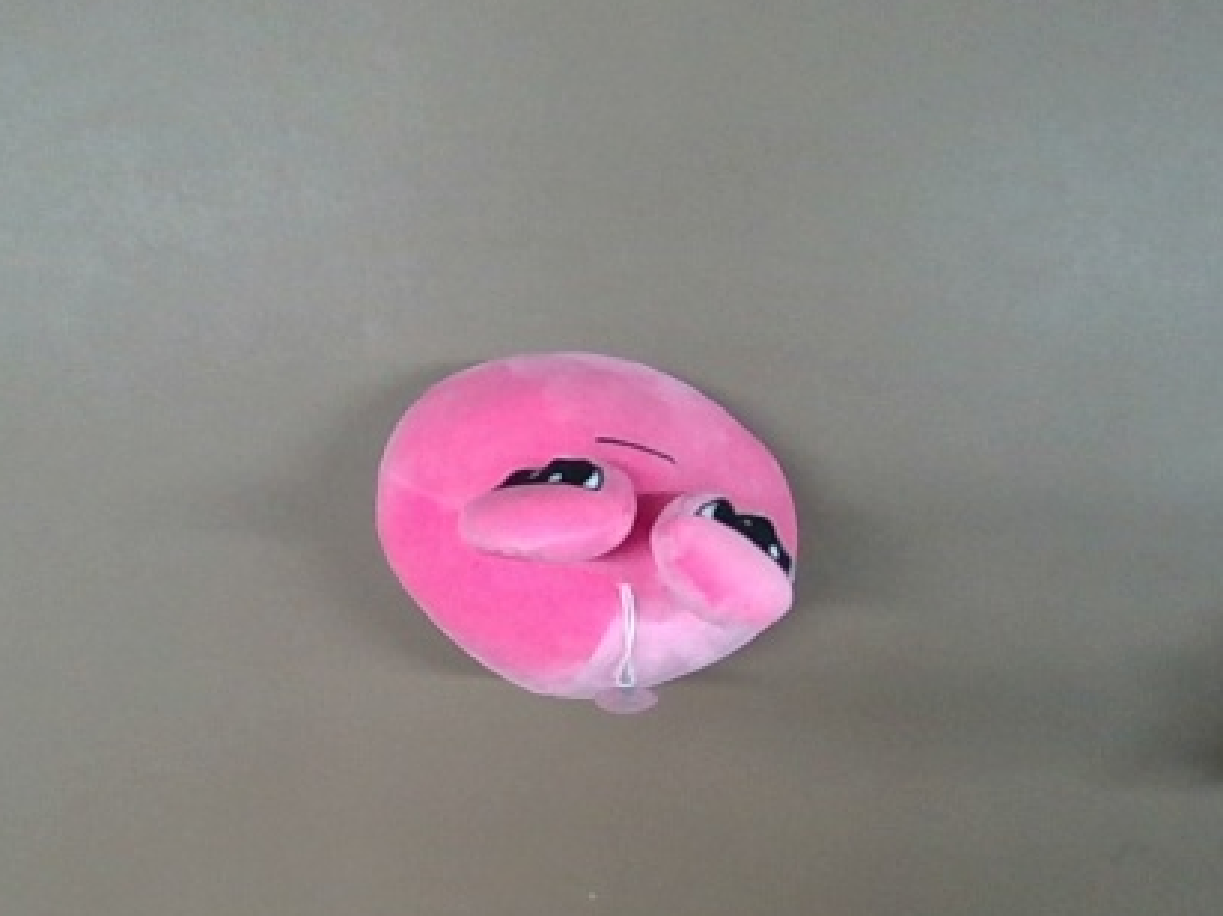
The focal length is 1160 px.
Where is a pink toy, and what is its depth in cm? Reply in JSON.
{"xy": [581, 521], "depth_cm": 40.6}
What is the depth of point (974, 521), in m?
0.586
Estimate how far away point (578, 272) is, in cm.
56.4
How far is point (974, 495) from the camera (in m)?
0.583
